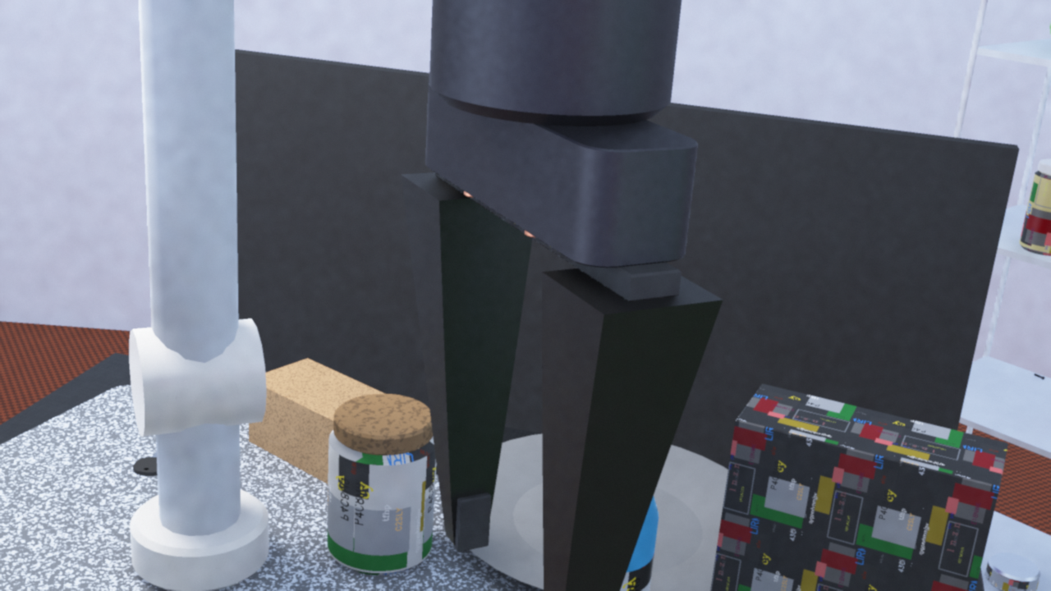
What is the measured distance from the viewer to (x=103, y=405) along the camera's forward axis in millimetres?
1069

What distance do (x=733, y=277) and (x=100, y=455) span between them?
2.115ft

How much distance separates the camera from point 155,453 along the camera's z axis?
989 mm

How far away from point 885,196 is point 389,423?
0.603 meters

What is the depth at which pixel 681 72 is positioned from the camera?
3.270m

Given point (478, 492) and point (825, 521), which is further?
point (825, 521)

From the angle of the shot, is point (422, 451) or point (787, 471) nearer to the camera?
point (787, 471)

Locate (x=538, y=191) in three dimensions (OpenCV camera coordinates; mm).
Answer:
(3, -23, 262)

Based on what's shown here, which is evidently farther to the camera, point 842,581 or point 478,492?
point 842,581

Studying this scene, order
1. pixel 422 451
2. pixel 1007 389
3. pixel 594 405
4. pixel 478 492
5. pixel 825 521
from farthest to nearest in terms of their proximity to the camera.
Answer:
pixel 1007 389 > pixel 422 451 > pixel 825 521 > pixel 478 492 > pixel 594 405

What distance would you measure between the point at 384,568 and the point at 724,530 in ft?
0.855

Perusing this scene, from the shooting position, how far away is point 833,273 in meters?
1.225

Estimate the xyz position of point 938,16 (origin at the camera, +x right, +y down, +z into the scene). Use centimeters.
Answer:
(110.3, -74.4, 320.4)

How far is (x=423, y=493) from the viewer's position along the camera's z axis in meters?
0.842

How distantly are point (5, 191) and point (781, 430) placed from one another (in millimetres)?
3217

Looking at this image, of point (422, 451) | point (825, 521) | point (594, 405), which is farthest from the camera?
point (422, 451)

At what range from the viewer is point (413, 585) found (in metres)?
0.845

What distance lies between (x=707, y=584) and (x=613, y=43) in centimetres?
65.8

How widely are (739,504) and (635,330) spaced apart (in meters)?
0.481

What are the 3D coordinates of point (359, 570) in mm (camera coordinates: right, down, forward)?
(-117, 194, 847)

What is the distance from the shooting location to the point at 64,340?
347.1 centimetres

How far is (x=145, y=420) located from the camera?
0.770m

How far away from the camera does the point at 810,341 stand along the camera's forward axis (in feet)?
4.115
